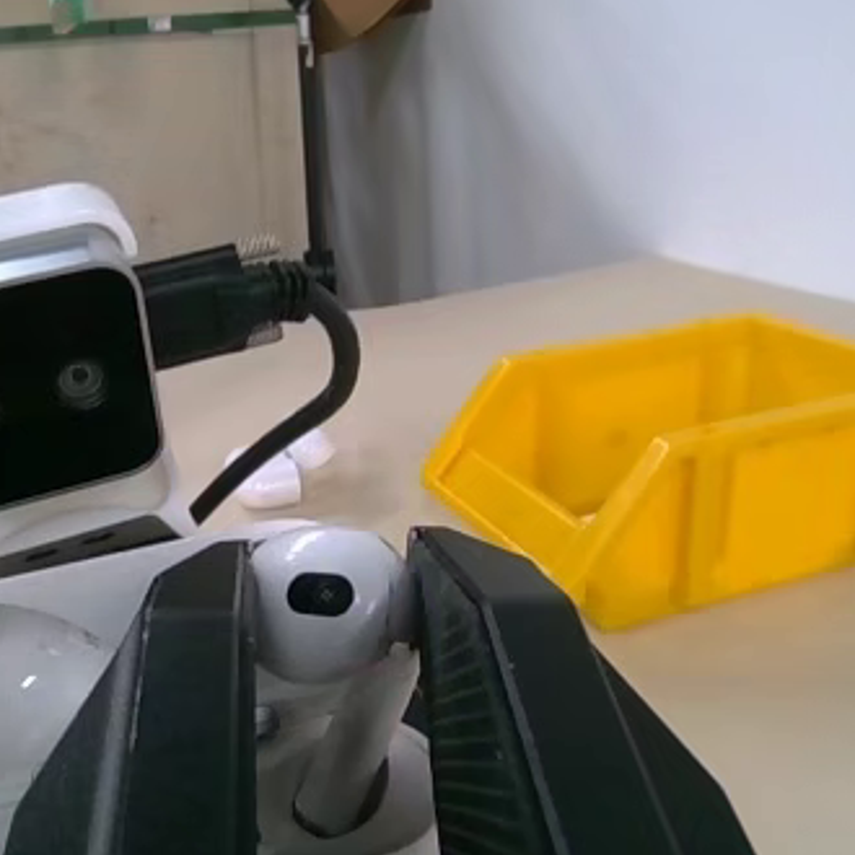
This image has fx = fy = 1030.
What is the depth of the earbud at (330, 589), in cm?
9.6
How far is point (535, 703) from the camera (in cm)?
6.8
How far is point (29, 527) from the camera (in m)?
0.169
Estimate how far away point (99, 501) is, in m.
0.171
